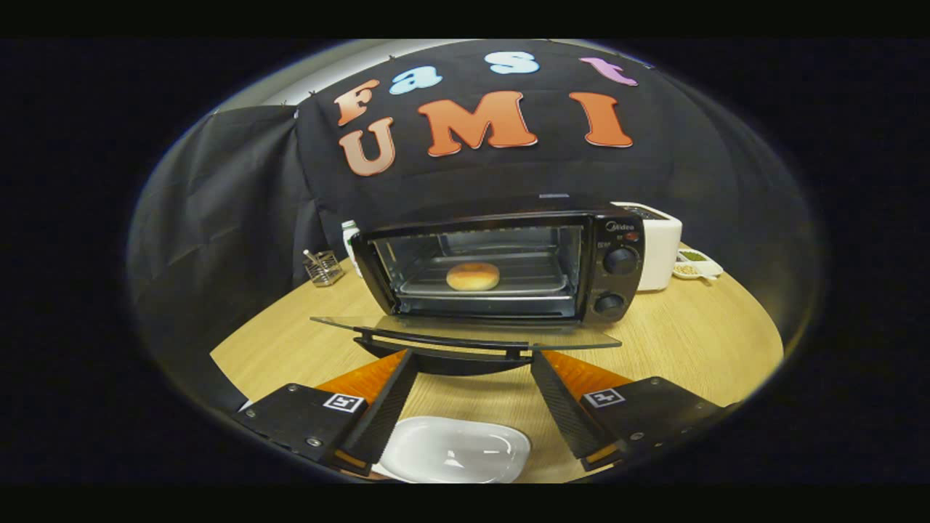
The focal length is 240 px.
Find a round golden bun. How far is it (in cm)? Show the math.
Pixel: (472, 276)
Endpoints: (446, 276), (499, 276)
Span in the image = 499 − 446 = 53 px
Real span ≈ 7.3 cm
Distance = focal length × real span ÷ span in the image = 240 × 7.3 ÷ 53 = 33.1 cm
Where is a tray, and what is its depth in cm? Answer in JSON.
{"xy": [535, 283], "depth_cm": 32.0}
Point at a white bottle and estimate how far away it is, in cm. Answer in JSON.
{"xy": [351, 239], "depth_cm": 29.5}
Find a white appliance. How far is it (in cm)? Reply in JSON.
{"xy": [660, 245], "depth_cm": 30.0}
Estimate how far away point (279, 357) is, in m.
0.315
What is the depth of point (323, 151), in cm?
90.6
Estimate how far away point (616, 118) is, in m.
0.569
